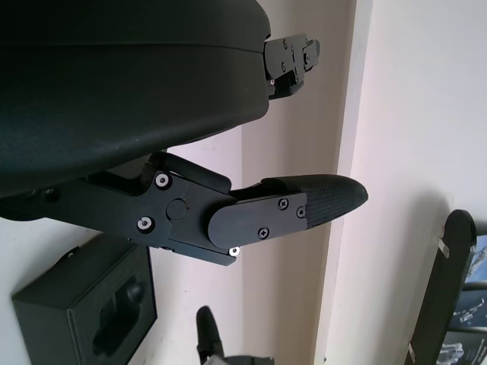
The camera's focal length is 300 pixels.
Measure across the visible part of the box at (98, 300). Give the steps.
Real size ≈ 9.3 cm
Edges: (15, 309), (154, 295)
Apparent size = sqrt((154 - 15)^2 + (309 - 295)^2) = 140 px
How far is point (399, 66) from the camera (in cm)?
56.0
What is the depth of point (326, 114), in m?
0.594
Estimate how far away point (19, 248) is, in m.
0.158
